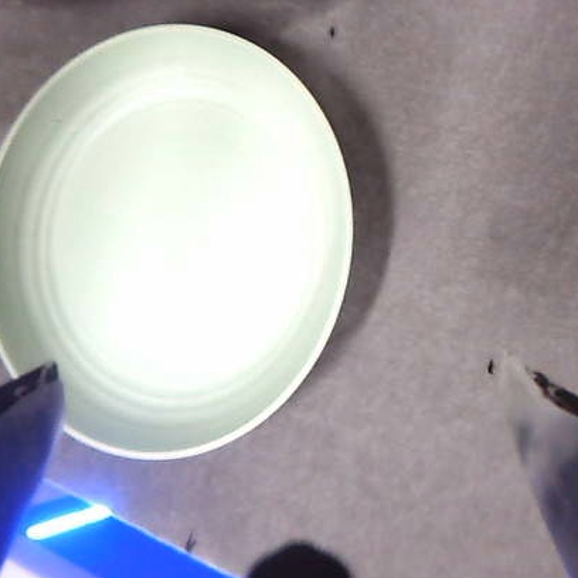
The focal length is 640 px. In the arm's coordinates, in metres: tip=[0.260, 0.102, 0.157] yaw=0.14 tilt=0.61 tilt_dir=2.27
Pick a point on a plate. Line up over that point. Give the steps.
Plate: pixel (166, 230)
Spot straight below the gripper: (408, 363)
Gap right in the image ≈ -0.116 m
Gap up in the image ≈ 0.062 m
Image right, in the arm's axes = (cos(yaw), sin(yaw)) = (cos(0.14), sin(0.14)) = (0.990, 0.140)
Image up, in the arm's axes = (-sin(yaw), cos(yaw)) = (-0.140, 0.990)
Move = gap right · image right + gap up · image up = -0.116 · (0.990, 0.140) + 0.062 · (-0.140, 0.990) = (-0.124, 0.045) m
Target = tip + move = (0.260, 0.102) + (-0.124, 0.045) = (0.136, 0.147) m
Distance to move = √((-0.124)² + 0.045²) = 0.132 m
Lined up to begin with (within 0.02 m)? 0.132 ≥ 0.02, so no
